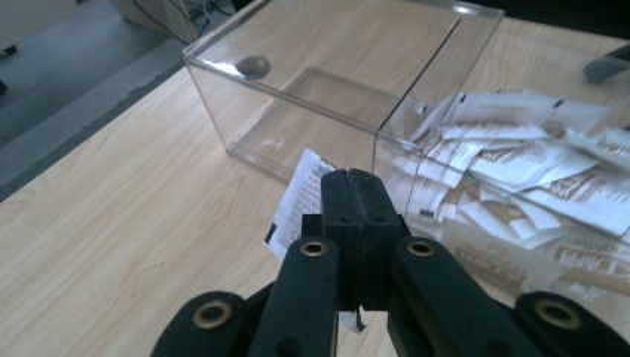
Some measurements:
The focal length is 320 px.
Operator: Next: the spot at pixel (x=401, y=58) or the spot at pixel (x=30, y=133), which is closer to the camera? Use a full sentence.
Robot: The spot at pixel (x=401, y=58) and the spot at pixel (x=30, y=133) differ in depth, and the closer of them is the spot at pixel (x=401, y=58).
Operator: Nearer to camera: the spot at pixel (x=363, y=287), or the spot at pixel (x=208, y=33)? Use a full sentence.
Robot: Of the spot at pixel (x=363, y=287) and the spot at pixel (x=208, y=33), the lower depth value goes to the spot at pixel (x=363, y=287).
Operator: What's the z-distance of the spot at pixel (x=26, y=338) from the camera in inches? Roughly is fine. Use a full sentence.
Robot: Relative to the camera, the spot at pixel (x=26, y=338) sits at a depth of 9 inches.
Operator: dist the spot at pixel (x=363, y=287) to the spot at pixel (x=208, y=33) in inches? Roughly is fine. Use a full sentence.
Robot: The 3D distance between the spot at pixel (x=363, y=287) and the spot at pixel (x=208, y=33) comes to 9 inches.
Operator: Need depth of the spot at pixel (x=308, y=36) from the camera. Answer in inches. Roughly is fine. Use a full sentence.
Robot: The estimated depth of the spot at pixel (x=308, y=36) from the camera is 14 inches.
